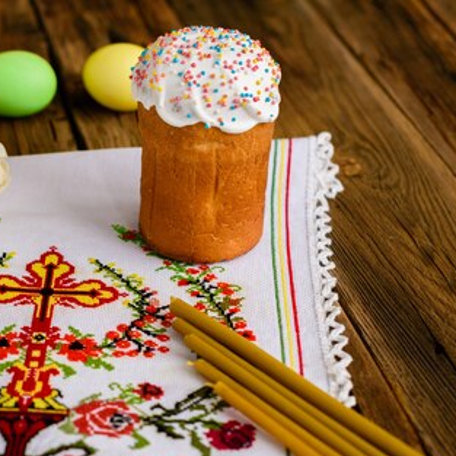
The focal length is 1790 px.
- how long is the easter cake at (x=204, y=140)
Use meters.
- 0.12 m
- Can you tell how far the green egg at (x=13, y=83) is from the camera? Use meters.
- 1.09 m
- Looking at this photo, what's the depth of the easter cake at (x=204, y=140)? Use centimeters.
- 90 cm
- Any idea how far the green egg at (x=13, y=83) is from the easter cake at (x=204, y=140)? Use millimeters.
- 224 mm
